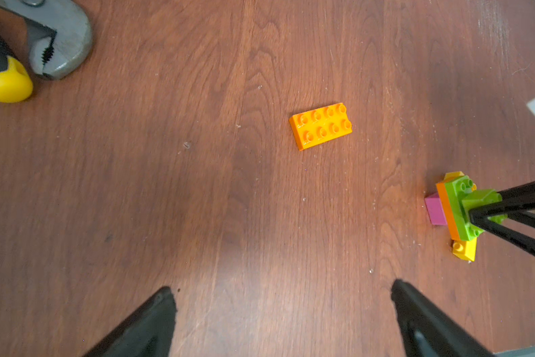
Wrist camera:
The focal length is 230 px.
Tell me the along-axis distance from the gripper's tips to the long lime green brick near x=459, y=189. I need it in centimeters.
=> 16.5 centimeters
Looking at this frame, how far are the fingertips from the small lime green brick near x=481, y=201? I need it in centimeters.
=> 26.2 centimeters
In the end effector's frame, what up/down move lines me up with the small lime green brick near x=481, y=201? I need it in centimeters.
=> down by 5.9 centimeters
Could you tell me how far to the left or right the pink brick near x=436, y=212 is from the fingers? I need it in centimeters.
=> right by 18.6 centimeters
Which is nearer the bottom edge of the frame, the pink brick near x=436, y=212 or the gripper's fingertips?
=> the gripper's fingertips
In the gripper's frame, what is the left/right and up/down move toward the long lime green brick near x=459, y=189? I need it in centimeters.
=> right by 20.4 centimeters, down by 6.0 centimeters
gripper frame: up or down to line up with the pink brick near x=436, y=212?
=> down
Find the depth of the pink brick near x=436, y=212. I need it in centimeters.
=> 28.3 centimeters
